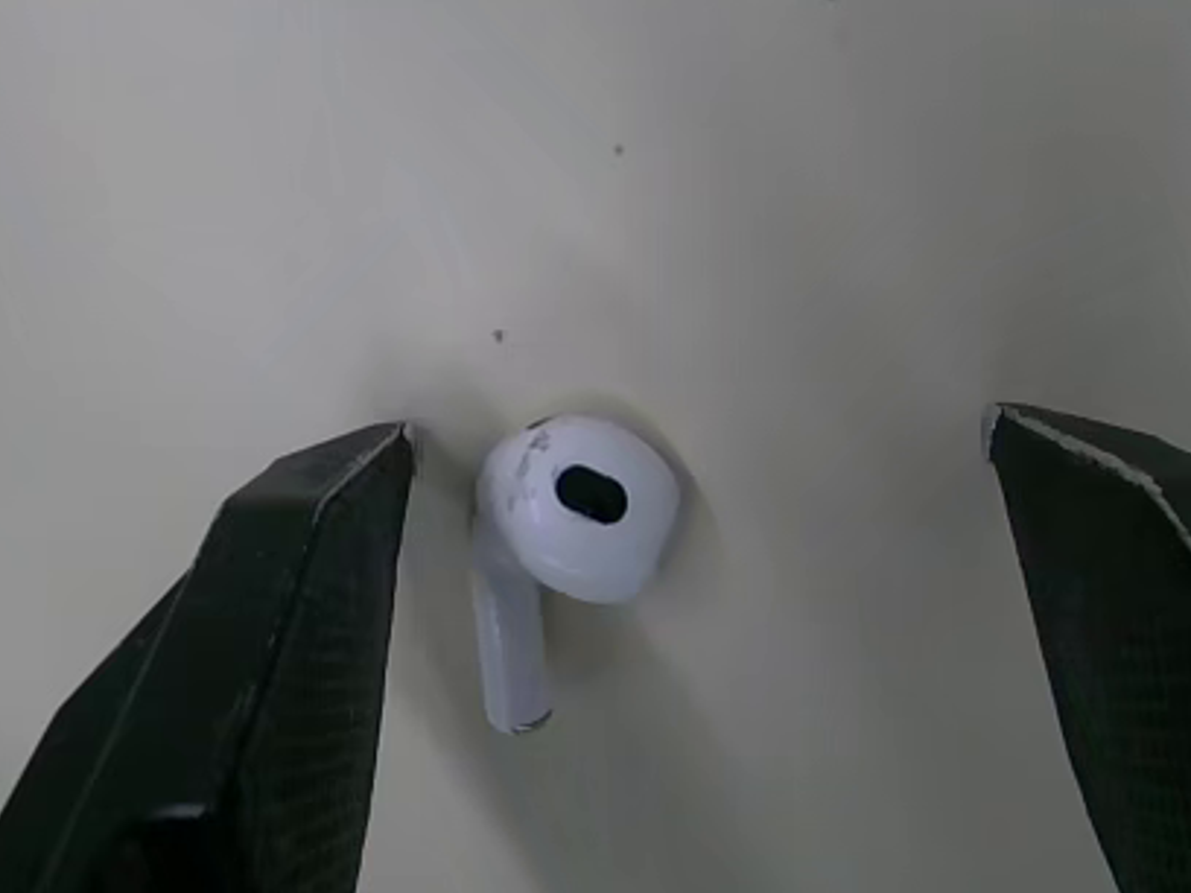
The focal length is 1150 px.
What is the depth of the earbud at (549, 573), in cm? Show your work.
Real size ≈ 1.6 cm
Edge pixels: (477, 573), (652, 573)
Size in the image = 652 - 477 = 175 px
Distance from the camera = focal length * real size / size in the image = 1150 * 1.6 / 175 = 10.5 cm
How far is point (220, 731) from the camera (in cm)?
6.2
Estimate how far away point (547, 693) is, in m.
0.105
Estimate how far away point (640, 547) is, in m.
0.098
